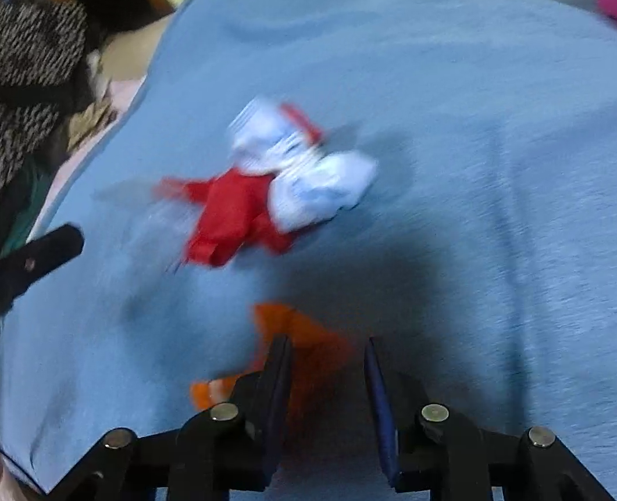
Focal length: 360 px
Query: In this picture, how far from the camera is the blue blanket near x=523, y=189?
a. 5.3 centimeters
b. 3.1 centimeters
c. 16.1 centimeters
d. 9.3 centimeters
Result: c.
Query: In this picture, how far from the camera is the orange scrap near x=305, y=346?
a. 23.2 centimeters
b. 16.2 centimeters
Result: b.
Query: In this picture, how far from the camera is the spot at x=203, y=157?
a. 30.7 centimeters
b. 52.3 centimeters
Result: a.
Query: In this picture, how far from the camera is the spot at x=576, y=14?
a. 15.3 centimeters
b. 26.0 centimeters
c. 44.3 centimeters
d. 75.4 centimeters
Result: b.
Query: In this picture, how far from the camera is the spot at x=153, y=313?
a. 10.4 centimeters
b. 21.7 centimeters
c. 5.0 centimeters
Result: b.
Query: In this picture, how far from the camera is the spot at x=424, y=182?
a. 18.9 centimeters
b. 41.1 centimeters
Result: a.
